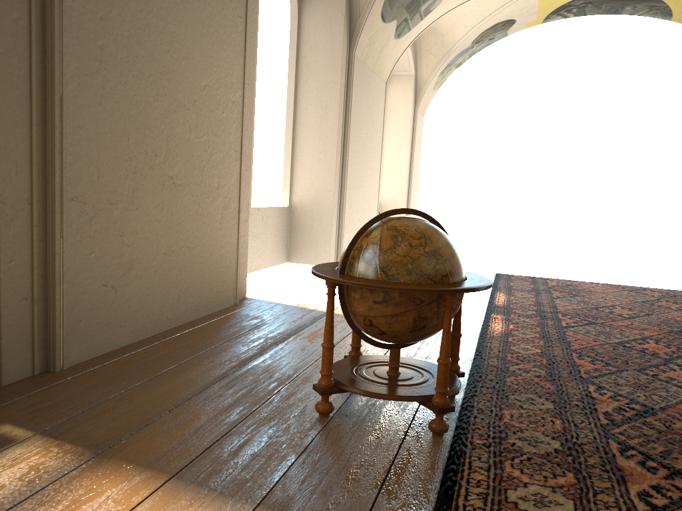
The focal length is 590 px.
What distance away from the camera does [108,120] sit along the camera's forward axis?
4918 mm

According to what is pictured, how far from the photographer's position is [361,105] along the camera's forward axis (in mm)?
12500

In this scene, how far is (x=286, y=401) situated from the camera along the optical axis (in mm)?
4286

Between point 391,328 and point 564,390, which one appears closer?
point 391,328

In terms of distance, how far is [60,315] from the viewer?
4.61 metres

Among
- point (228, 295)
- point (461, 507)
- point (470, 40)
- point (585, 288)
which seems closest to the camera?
point (461, 507)

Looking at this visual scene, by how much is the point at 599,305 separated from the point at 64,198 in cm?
761

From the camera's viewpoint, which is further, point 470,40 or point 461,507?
point 470,40

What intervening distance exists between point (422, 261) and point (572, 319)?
4808 mm

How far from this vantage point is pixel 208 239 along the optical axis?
265 inches

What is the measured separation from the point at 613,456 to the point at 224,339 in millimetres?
3643

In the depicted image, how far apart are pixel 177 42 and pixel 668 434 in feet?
17.6

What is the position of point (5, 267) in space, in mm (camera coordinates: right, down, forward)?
(-2367, 4, 4168)

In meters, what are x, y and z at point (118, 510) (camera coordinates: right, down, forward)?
(-1.04, 1.14, 2.75)

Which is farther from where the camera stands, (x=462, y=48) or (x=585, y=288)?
(x=462, y=48)

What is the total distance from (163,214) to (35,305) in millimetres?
1690

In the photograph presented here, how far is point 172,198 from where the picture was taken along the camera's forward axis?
5955 millimetres

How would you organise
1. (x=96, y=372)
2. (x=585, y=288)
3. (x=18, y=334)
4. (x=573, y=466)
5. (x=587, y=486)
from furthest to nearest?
(x=585, y=288)
(x=96, y=372)
(x=18, y=334)
(x=573, y=466)
(x=587, y=486)

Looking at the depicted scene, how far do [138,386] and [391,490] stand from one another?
2.21 meters

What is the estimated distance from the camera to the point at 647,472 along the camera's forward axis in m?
3.42

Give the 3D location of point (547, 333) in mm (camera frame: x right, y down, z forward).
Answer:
(2403, 767, 6884)

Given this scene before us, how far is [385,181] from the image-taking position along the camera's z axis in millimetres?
19185

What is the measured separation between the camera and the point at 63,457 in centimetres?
323
